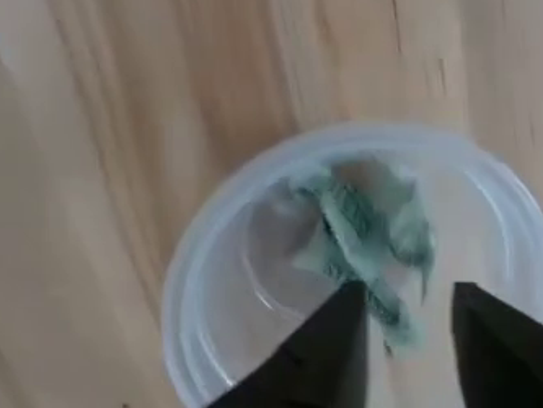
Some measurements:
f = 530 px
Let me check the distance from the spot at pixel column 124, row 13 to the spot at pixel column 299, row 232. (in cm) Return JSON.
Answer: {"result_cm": 8.4}
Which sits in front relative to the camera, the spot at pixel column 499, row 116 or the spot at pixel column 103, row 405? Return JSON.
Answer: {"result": "spot at pixel column 499, row 116"}
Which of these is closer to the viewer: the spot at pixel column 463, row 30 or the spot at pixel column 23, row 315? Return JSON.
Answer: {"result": "spot at pixel column 463, row 30"}
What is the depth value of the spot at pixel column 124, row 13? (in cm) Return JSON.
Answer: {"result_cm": 16.2}
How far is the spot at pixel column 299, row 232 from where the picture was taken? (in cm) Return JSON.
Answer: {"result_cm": 18.0}
